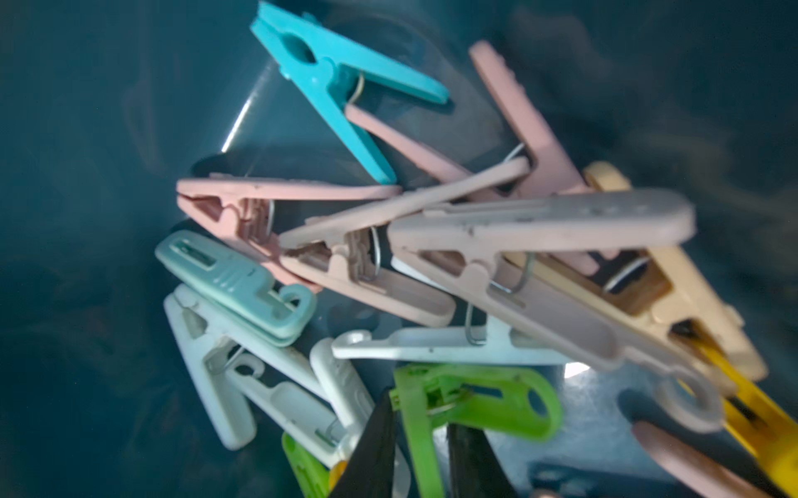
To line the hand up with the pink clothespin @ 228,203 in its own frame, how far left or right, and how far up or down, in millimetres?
Shift 57 millimetres left and 60 millimetres up.
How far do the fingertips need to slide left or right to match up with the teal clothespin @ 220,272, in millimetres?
Something like 61 millimetres left.
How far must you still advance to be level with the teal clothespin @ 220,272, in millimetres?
Around 11 millimetres forward.
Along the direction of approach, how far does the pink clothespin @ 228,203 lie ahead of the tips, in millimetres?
Looks like 18 millimetres.
